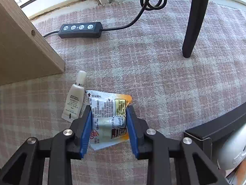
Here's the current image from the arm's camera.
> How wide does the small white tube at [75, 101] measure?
~2.2 cm
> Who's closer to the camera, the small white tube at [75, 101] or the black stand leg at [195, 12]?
the black stand leg
